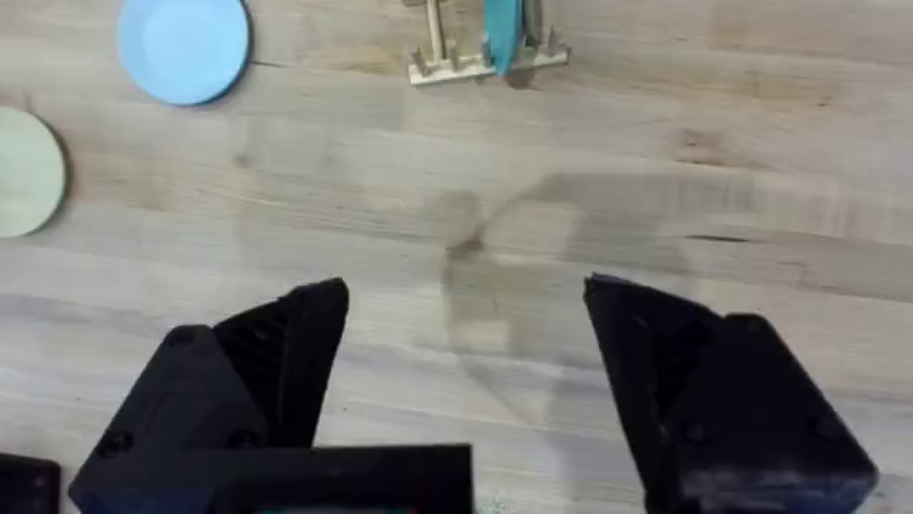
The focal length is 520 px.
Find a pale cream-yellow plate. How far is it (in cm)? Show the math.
Location: (33, 173)
Edges: (32, 116), (32, 230)
Size in the image = 230 - 116 = 114 px
Real size: about 10.2 cm
Distance from the camera = focal length * real size / size in the image = 520 * 10.2 / 114 = 46.5 cm
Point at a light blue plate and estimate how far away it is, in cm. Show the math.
Location: (181, 36)
Edges: (120, 52), (247, 52)
Size in the image = 247 - 120 = 127 px
Real size: about 11.3 cm
Distance from the camera = focal length * real size / size in the image = 520 * 11.3 / 127 = 46.3 cm
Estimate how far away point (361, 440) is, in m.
0.460
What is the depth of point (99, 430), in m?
0.477
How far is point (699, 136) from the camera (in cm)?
42.2
